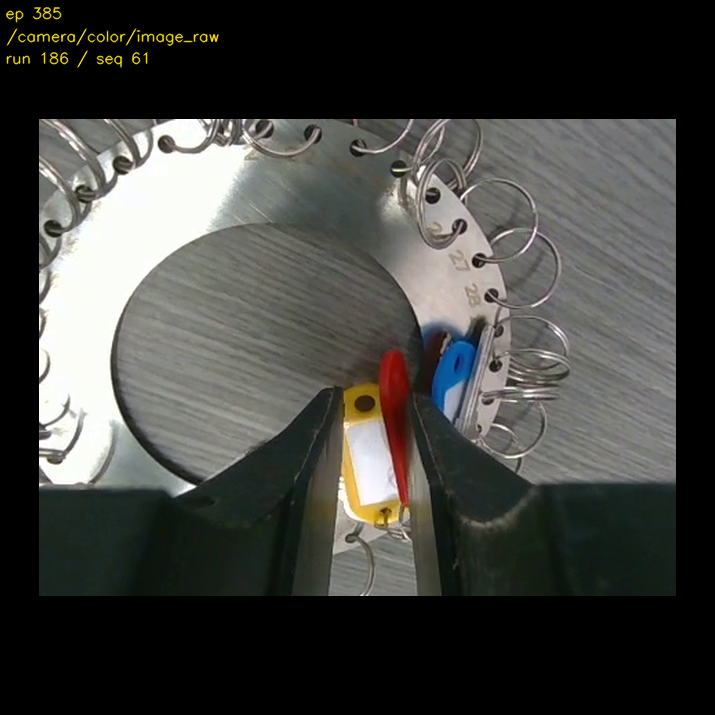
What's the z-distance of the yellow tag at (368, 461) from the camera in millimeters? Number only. 166
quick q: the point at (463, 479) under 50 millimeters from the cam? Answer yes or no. No.
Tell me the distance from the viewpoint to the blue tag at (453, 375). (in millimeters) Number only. 154
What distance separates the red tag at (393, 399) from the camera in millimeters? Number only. 152
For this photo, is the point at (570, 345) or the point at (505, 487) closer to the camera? point at (505, 487)
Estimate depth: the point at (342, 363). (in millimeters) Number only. 159
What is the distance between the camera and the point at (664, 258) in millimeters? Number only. 161
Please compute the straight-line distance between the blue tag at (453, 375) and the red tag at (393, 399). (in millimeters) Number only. 18
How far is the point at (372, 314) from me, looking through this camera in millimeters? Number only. 154
